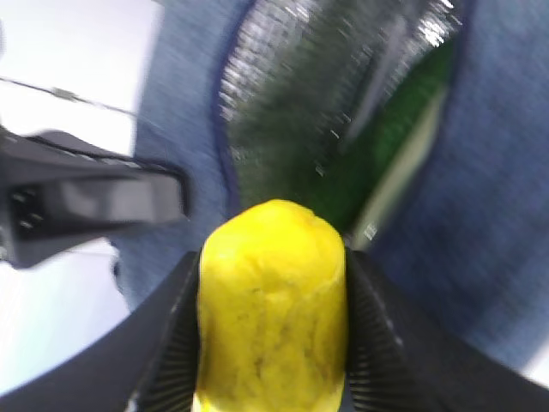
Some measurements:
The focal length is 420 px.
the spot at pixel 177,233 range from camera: 0.182m
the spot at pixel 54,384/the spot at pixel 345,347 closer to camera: the spot at pixel 54,384
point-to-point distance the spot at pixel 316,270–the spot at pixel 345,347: 0.024m
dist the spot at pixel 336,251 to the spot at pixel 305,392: 0.032m
